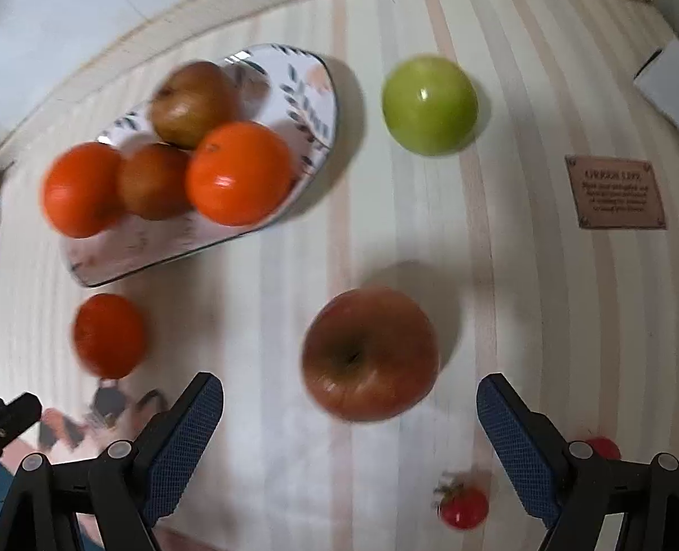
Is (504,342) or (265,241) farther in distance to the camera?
(265,241)

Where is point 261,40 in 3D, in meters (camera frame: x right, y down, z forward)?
(-0.072, -0.214, 0.259)

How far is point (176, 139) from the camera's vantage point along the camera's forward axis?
7.92 inches

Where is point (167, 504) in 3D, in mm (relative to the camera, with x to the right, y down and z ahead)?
(-44, 57, 66)

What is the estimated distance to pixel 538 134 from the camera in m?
0.182

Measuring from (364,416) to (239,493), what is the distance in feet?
0.441

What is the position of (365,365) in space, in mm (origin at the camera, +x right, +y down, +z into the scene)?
(10, 34, 129)

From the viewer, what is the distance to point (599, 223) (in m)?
0.164

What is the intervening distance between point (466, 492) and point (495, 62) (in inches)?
10.85

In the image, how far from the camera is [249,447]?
20.0cm

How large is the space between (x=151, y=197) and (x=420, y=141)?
0.164 meters

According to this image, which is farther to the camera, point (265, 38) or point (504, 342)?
point (265, 38)

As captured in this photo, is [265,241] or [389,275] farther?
[265,241]

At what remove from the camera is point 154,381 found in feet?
0.751

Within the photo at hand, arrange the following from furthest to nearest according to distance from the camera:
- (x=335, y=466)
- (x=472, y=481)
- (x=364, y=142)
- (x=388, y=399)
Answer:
(x=364, y=142) → (x=335, y=466) → (x=472, y=481) → (x=388, y=399)

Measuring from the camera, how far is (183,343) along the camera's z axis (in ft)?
0.741

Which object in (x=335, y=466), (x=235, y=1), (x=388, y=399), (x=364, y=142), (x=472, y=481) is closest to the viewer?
(x=388, y=399)

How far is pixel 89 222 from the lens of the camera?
216 mm

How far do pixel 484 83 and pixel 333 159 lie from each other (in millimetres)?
118

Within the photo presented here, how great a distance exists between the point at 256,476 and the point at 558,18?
0.420m

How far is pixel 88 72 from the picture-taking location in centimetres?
29.6

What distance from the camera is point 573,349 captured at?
0.158 meters
